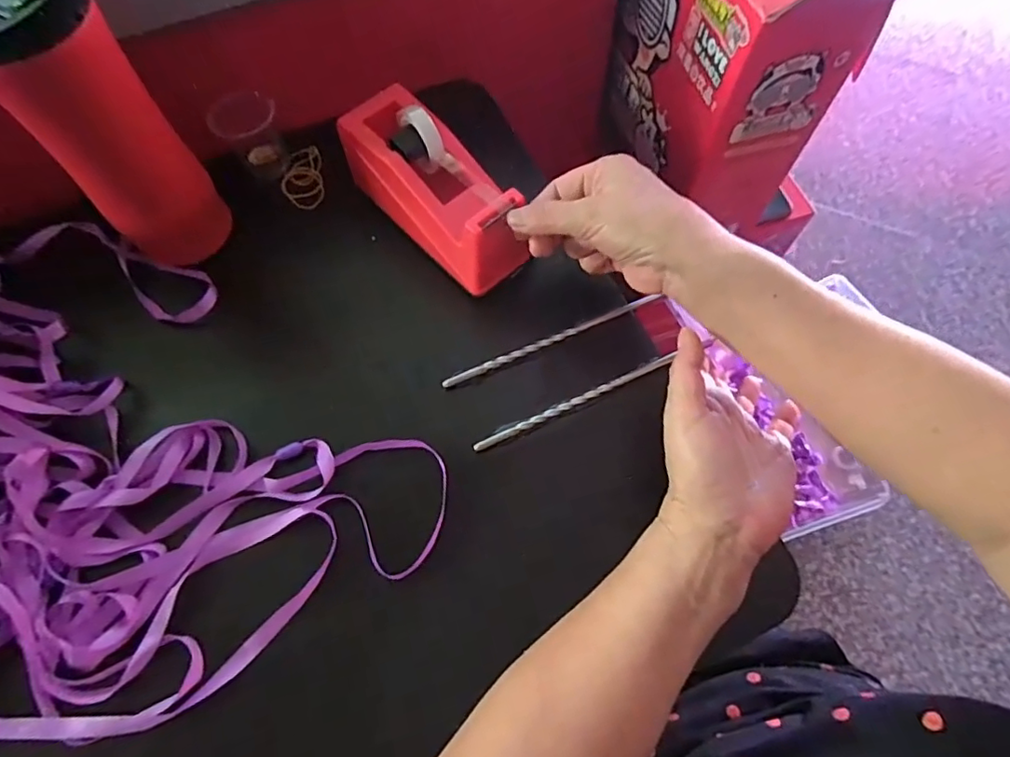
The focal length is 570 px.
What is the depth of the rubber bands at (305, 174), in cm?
46.8
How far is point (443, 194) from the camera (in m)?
0.369
